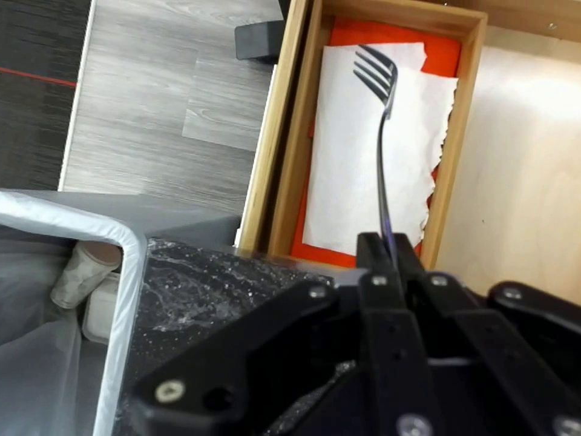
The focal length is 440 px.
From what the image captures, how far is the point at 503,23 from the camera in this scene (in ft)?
1.445

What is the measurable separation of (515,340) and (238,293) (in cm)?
24.9

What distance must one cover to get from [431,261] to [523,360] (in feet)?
1.087

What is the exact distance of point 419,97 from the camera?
0.444m

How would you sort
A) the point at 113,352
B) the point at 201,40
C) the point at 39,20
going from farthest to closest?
1. the point at 39,20
2. the point at 201,40
3. the point at 113,352

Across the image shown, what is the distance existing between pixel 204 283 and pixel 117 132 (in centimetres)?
94.7

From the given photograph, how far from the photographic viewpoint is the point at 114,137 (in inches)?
45.40

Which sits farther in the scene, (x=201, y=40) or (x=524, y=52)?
(x=201, y=40)

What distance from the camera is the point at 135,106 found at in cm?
114.4

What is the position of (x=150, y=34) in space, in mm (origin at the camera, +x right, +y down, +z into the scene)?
(-351, -459, 1127)

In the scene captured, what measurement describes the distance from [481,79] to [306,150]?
0.645 feet

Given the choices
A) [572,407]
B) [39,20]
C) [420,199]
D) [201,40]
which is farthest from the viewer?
[39,20]

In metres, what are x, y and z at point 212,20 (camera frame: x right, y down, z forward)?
(-0.194, -0.490, 1.111)

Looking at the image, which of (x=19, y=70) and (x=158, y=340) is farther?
(x=19, y=70)

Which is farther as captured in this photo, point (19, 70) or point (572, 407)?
point (19, 70)

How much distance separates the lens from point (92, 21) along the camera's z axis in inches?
44.80

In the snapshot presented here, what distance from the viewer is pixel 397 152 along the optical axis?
0.448 m

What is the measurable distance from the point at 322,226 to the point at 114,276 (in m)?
0.641

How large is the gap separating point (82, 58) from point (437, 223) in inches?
42.21

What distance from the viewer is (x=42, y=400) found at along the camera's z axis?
680mm

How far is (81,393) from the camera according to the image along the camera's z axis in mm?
740

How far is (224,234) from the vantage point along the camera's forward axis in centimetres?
103.9

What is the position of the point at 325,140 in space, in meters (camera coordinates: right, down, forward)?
(0.036, -0.079, 0.455)
